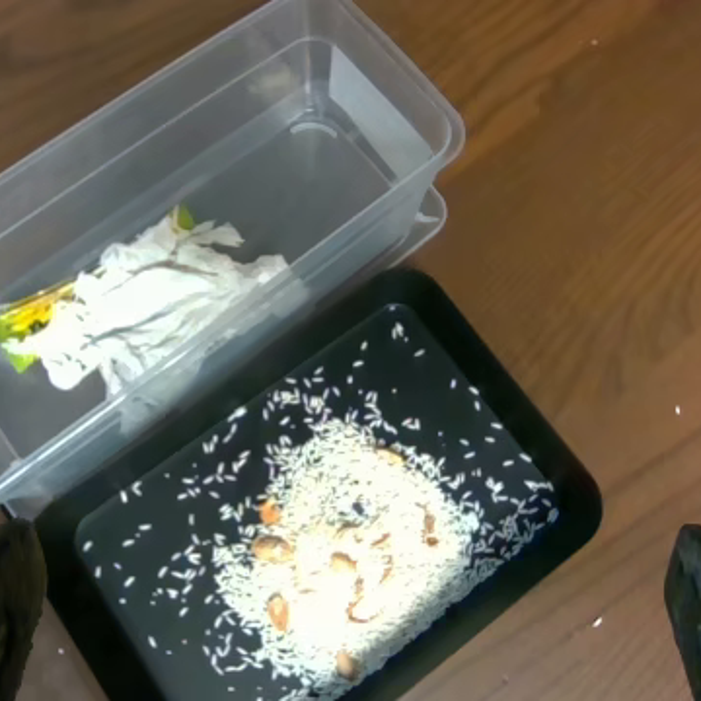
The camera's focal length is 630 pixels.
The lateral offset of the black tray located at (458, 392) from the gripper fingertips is 6.8 cm to the right.
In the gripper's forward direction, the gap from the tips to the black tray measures 27.9 cm.
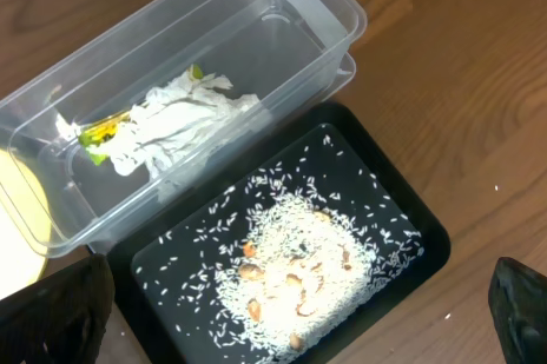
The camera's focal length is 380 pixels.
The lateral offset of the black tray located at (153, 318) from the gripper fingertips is 13.5 cm to the left.
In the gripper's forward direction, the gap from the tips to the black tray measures 18.8 cm.
